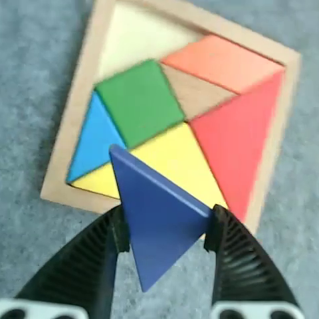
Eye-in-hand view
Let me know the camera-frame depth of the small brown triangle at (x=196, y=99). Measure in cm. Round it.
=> 16 cm
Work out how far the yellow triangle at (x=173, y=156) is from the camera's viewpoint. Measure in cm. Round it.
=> 16 cm
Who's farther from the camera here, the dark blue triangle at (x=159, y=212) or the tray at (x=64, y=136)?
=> the tray
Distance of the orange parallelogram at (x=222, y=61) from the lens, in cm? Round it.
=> 17 cm
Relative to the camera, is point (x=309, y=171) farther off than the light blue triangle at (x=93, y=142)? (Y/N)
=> Y
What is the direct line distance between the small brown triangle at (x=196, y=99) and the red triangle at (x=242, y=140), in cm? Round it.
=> 4 cm
